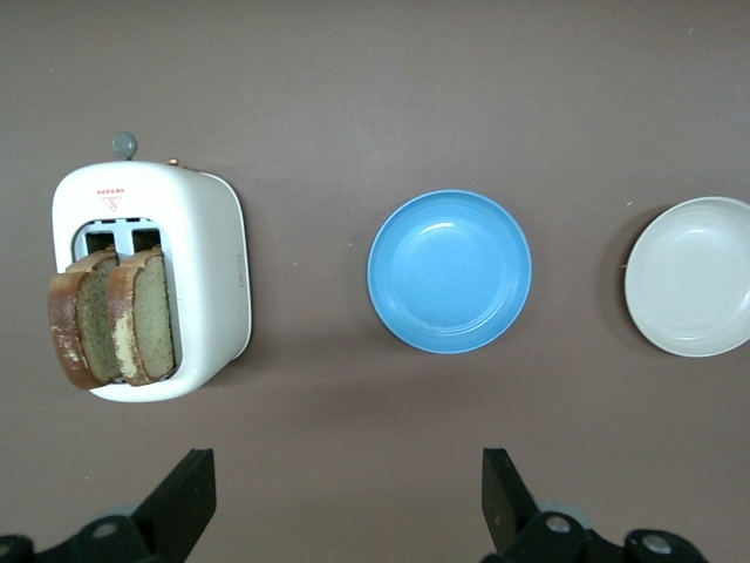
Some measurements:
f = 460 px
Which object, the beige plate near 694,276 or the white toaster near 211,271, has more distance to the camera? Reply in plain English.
The beige plate is the farther one.
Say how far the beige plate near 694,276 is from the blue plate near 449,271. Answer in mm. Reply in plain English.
It's about 311 millimetres.
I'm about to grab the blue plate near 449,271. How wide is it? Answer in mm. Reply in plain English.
Roughly 201 millimetres.
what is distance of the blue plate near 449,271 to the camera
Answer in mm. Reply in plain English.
568 millimetres or so.
